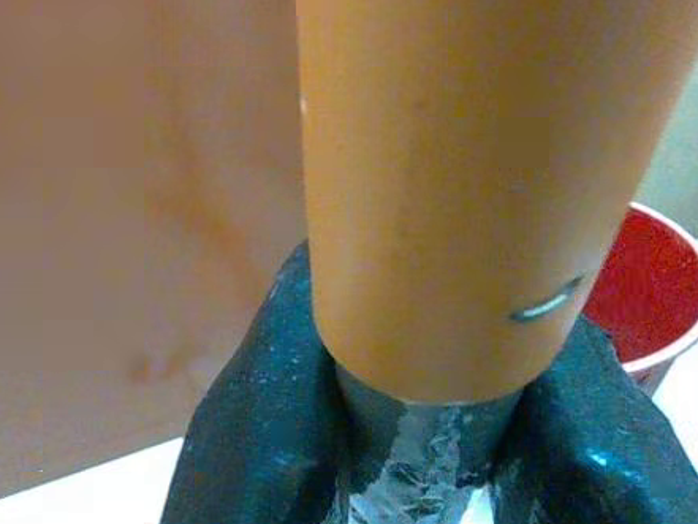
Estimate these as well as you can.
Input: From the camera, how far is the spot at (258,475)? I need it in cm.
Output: Approximately 5.9 cm.
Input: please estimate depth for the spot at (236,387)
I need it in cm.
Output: Approximately 6.6 cm.
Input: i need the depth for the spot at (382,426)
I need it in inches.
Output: Approximately 2.7 in.
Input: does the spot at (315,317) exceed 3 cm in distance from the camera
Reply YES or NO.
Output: YES.
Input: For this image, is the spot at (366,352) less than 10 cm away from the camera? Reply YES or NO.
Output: YES.
